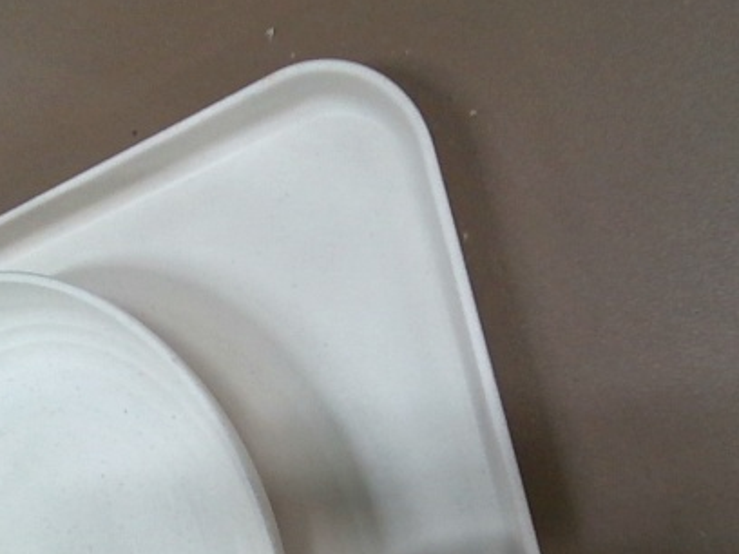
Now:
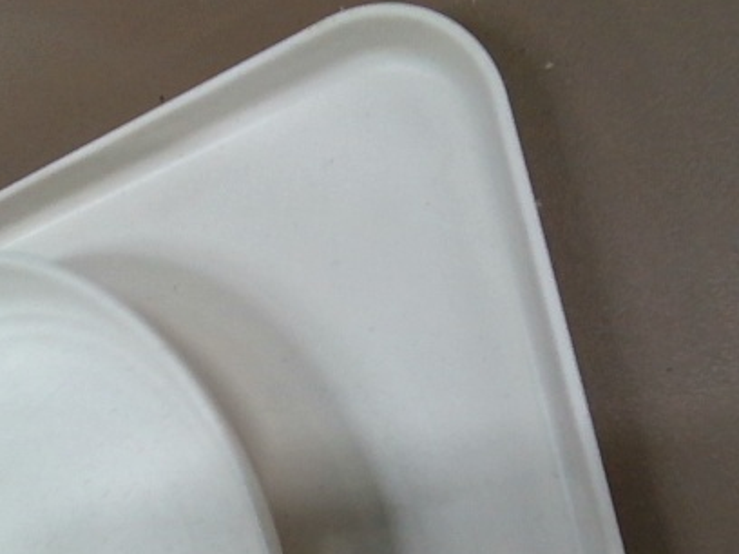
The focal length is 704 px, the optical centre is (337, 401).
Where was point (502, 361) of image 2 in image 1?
[437, 372]
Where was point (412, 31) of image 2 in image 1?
[352, 83]
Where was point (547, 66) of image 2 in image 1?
[472, 112]
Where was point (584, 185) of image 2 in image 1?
[503, 219]
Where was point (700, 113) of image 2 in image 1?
[598, 157]
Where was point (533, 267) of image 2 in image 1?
[458, 293]
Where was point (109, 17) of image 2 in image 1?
[85, 55]
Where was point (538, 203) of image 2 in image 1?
[465, 234]
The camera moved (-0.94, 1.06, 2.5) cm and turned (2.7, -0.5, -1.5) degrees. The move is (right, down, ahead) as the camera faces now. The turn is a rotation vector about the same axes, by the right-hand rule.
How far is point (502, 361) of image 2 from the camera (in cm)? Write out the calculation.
Match in image 1: (437, 372)
Lens distortion: small
With the camera's turn undone = (437, 372) rotated by (-2.7, 0.5, 1.5) degrees = (443, 408)
Disparity in x = 443 - 502 = -59 px
Pixels from centre = 443 - 337 = 106 px
Depth = (focal length * move right - pixels from centre * move ahead) / disparity = (704 * (-0.94) - 106 * 2.5) / (-59) = (-661.76 - 265) / (-59) = -926.76 / (-59) = 15.7 cm
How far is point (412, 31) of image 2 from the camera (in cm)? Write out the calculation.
Match in image 1: (352, 83)
Lens distortion: small
With the camera's turn undone = (352, 83) rotated by (-2.7, 0.5, 1.5) degrees = (366, 123)
Disparity in y = 123 - 31 = 92 px
Pixels from centre = 123 - 401 = -278 px
Depth = (focal length * move down - pixels from centre * move ahead) / disparity = (704 * 1.06 - (-278) * 2.5) / 92 = (746.24 - (-695)) / 92 = 1441.24 / 92 = 15.7 cm
